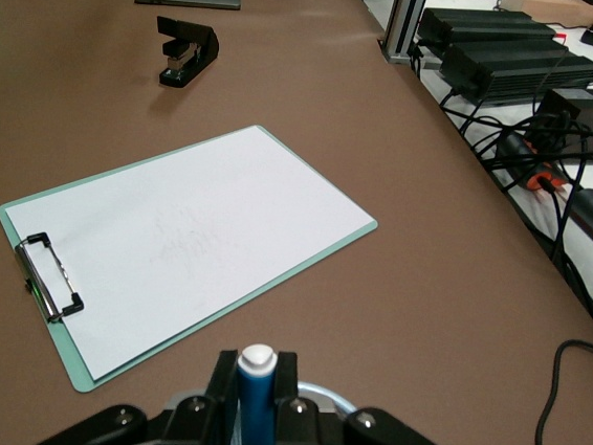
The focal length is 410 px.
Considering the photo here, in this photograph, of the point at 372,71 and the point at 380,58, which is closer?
the point at 372,71

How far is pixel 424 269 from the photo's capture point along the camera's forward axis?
395 millimetres

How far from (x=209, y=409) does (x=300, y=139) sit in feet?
1.463

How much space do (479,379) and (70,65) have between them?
2.161 feet

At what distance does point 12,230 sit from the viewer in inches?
14.20

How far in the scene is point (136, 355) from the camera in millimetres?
291

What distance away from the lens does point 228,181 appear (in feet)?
1.467

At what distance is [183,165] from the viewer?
45.7 cm

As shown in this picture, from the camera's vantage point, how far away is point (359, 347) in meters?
0.325

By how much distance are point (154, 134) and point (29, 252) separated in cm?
21.2

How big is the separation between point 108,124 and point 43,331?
11.45 inches

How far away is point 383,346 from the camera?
329 mm

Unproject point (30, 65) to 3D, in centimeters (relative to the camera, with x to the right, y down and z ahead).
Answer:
(-38.6, -22.9, 57.9)

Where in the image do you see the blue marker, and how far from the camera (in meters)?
(256, 414), 0.142 meters

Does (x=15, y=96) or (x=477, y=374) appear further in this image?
(x=15, y=96)

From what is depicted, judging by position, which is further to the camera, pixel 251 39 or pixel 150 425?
pixel 251 39

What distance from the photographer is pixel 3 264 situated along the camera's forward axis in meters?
0.335

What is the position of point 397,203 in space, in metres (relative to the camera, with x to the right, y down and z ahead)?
(0.114, -0.021, 0.461)
